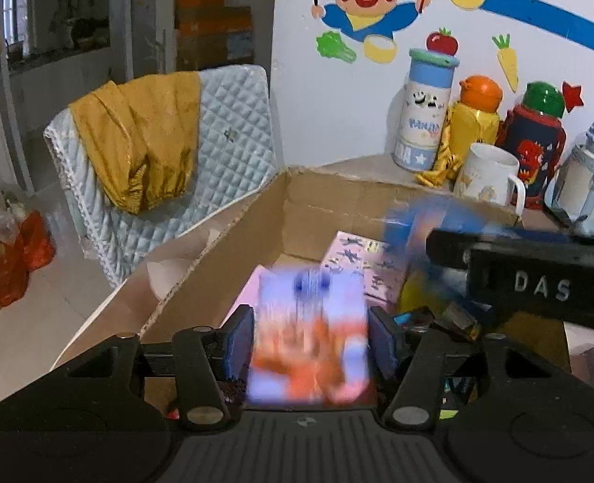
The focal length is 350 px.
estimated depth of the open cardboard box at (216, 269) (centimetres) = 21.9
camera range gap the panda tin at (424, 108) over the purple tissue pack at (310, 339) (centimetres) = 35.5
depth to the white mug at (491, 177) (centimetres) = 40.7
